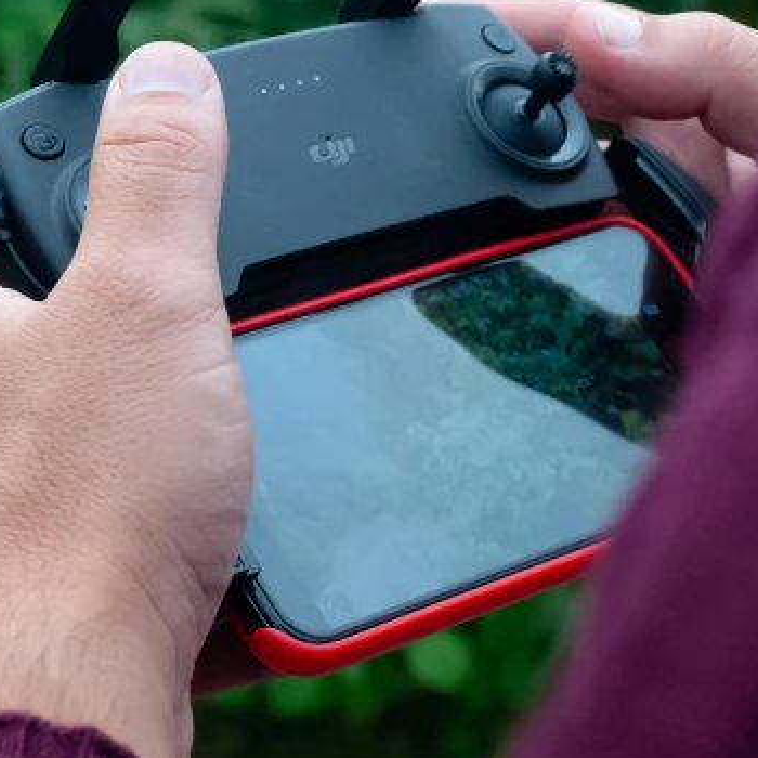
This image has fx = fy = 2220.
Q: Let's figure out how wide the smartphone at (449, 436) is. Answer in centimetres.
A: Around 7 centimetres.
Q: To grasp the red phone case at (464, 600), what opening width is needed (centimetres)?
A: Around 8 centimetres.
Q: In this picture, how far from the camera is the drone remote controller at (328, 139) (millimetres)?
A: Around 429 millimetres.
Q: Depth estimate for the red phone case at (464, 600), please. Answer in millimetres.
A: Around 395 millimetres.
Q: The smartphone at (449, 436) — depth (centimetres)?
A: Around 41 centimetres.
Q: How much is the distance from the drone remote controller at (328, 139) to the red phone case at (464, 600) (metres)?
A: Around 0.09 metres.
